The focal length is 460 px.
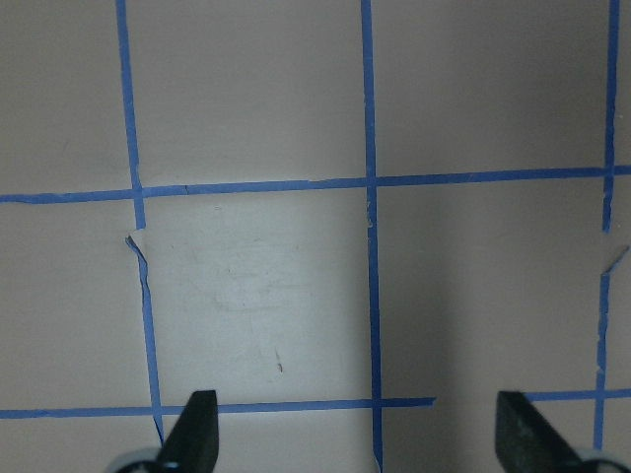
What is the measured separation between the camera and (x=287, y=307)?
0.486 meters

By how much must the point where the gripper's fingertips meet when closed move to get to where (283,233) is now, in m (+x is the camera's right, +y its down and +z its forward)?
(-0.049, -0.063, 0.316)

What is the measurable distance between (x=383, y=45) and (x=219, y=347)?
354 mm

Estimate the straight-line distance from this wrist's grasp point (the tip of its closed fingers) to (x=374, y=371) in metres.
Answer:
0.348

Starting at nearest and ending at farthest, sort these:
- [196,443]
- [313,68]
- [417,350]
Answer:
[196,443] → [313,68] → [417,350]

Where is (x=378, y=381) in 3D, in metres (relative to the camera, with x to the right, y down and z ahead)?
(0.065, 0.155, 0.495)

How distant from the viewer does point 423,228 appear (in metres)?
0.473

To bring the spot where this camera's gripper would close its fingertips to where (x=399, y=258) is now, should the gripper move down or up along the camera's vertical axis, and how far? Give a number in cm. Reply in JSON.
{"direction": "up", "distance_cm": 3.6}

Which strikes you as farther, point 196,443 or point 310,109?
point 310,109

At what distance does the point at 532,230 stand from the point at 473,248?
0.063 metres

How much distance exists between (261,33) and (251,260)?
8.98 inches

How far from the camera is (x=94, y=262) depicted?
1.586ft

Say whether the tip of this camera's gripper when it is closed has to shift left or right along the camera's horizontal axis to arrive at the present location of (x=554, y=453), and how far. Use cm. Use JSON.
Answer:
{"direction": "right", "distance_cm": 4.5}

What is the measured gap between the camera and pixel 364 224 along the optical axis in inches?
18.64

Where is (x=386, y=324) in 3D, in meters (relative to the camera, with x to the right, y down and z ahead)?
(0.073, 0.092, 0.487)

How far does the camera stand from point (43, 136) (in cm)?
46.7

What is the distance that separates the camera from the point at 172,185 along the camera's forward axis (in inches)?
18.57

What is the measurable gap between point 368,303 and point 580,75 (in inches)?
12.22

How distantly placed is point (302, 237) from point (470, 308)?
0.193 m

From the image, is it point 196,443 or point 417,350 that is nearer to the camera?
point 196,443

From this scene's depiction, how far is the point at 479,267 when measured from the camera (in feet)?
1.564

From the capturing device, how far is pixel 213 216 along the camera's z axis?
1.559ft

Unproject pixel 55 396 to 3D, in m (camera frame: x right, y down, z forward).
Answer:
(-0.290, 0.175, 0.503)

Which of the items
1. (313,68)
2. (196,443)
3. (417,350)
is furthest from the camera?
(417,350)

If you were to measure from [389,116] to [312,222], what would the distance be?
0.434ft

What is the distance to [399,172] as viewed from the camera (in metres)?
0.466

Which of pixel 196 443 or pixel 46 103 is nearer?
pixel 196 443
